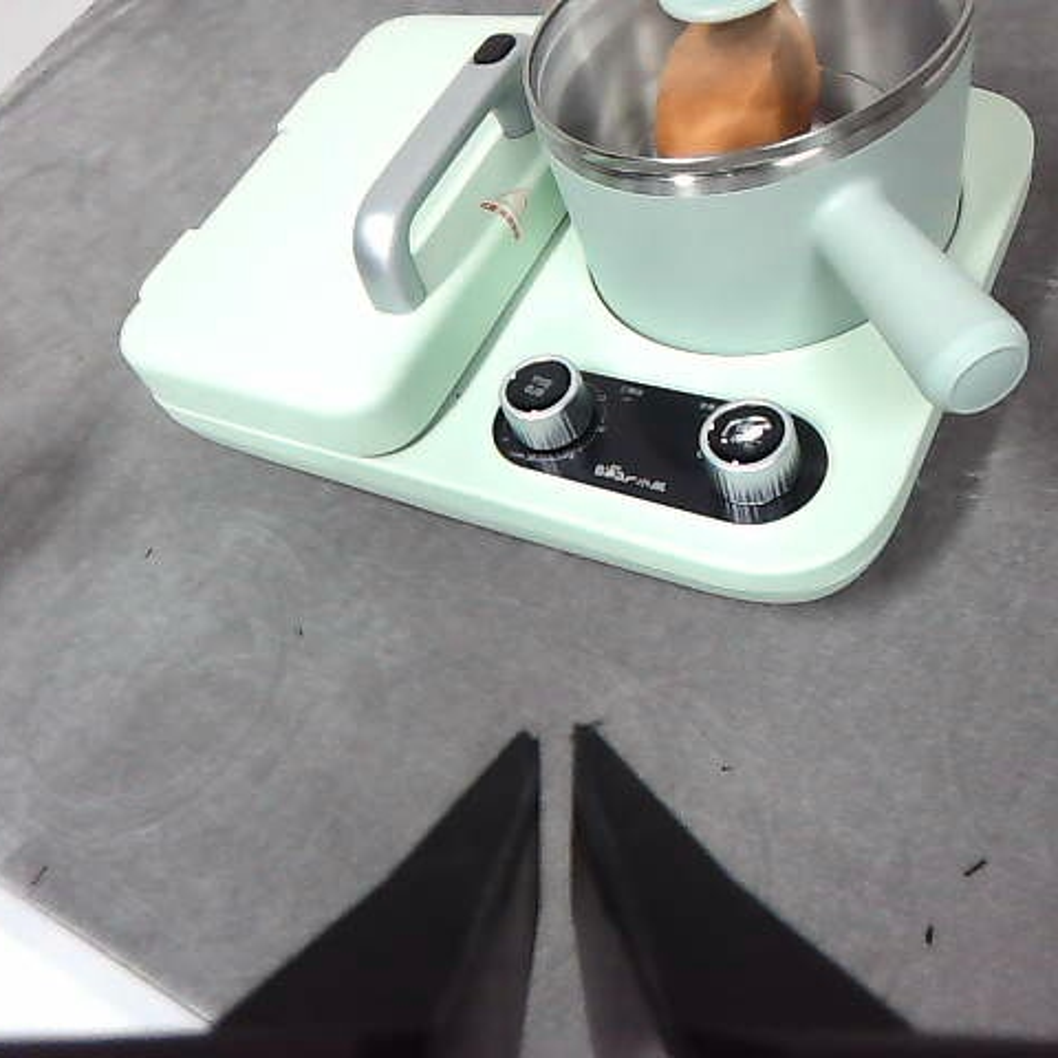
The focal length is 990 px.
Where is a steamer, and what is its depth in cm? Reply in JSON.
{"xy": [752, 245], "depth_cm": 33.9}
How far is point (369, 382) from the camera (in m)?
0.397
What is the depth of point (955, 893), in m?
0.315
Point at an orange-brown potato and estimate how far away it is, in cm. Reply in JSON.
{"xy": [735, 91], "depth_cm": 35.3}
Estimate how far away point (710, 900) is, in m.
0.082
